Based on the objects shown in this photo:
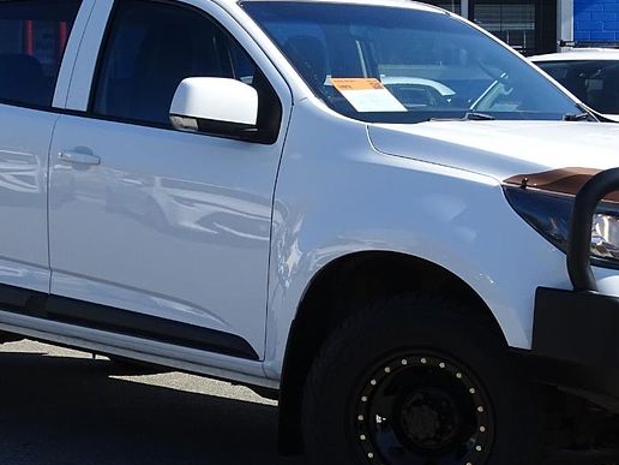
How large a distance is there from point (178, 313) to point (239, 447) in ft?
3.78

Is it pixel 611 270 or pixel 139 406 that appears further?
pixel 139 406

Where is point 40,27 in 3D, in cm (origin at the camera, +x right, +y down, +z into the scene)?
(-114, -87, 676)

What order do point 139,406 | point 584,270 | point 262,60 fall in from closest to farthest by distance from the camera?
point 584,270
point 262,60
point 139,406

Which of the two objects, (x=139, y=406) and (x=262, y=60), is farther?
(x=139, y=406)

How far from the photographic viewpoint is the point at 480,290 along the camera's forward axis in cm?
496

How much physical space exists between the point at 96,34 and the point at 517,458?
2.59 metres

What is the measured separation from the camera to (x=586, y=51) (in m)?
12.4

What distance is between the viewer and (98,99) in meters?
6.31

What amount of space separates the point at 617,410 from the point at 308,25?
205 centimetres

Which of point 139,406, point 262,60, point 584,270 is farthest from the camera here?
point 139,406

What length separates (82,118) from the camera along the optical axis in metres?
6.27

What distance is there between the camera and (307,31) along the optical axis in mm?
6048

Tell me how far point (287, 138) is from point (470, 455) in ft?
4.21

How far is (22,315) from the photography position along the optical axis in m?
6.49

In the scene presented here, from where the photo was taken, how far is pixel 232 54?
6.01m

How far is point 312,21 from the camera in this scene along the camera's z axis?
6.14 metres

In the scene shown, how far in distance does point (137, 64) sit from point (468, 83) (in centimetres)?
131

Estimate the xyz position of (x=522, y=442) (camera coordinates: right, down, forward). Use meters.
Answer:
(0.66, 0.65, 4.95)

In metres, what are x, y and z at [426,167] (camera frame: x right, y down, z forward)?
(0.38, -0.21, 5.17)

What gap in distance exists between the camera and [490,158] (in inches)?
199

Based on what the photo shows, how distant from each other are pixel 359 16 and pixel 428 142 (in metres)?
1.28

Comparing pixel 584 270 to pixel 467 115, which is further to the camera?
pixel 467 115
